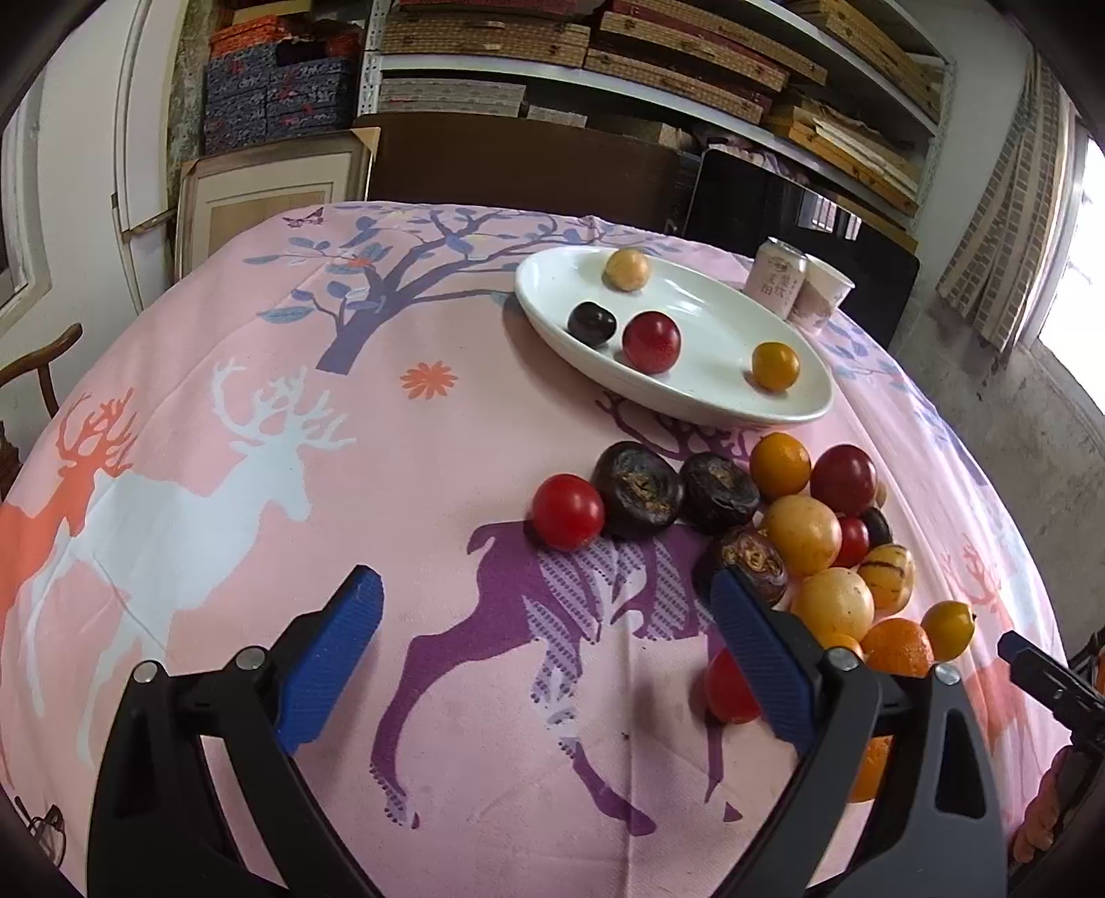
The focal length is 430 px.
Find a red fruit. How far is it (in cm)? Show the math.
Location: (570, 516)
Opposite edges: (550, 477), (584, 545)
Apparent size = sqrt((584 - 550)^2 + (545 - 477)^2) = 76 px
Physical size: about 3.0 cm
Depth = focal length * physical size / apparent size = 430 * 3.0 / 76 = 17.0 cm
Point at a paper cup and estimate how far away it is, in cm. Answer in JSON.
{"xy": [827, 288], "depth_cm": 39.6}
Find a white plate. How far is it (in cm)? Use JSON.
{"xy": [561, 285], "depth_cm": 33.1}
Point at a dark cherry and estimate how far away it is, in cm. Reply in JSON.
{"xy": [639, 488], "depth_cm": 18.0}
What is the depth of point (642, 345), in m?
0.25
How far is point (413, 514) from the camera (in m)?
0.17
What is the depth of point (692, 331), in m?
0.34
